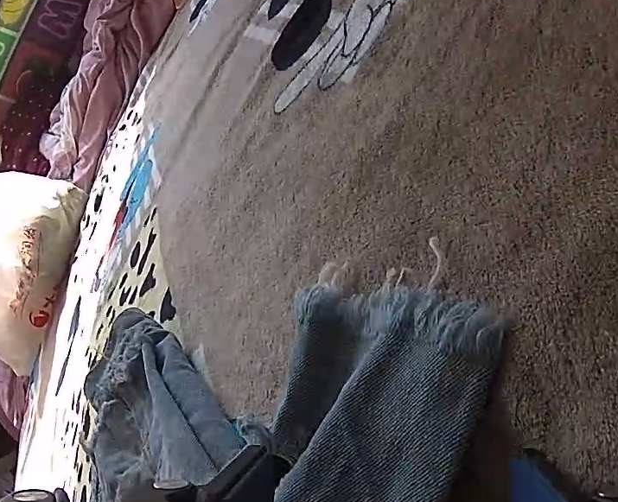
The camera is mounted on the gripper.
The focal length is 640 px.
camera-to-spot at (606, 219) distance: 13.6 cm
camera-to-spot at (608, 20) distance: 15.6 cm
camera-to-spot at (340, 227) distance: 24.8 cm
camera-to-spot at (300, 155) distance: 31.4 cm
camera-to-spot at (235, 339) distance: 29.8 cm
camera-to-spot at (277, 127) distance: 36.0 cm
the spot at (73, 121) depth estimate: 123.6 cm
